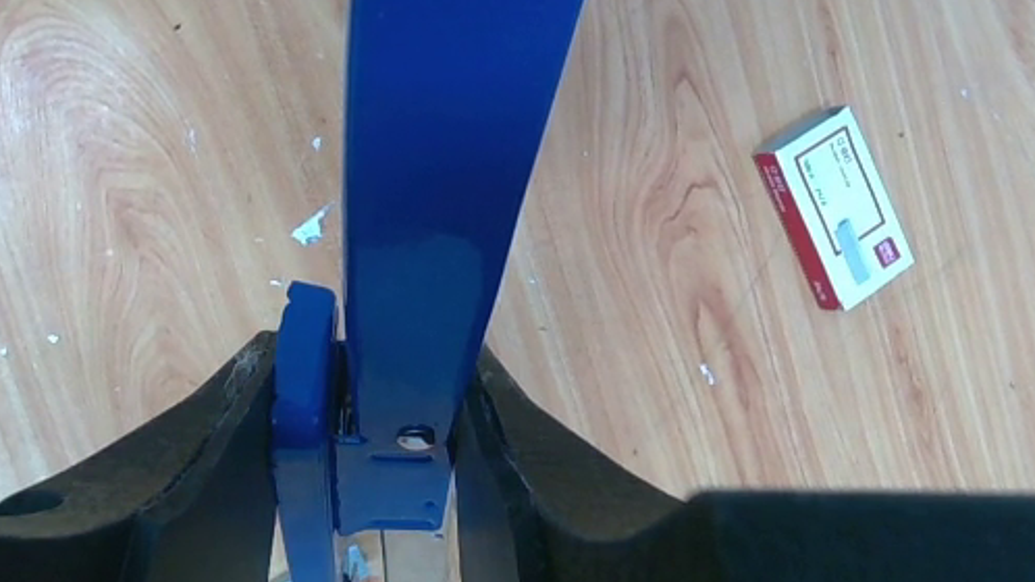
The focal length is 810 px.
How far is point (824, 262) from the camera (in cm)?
30.4
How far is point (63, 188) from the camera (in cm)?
24.8
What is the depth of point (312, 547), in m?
0.144
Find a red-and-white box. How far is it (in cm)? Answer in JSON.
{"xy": [828, 192], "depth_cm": 30.2}
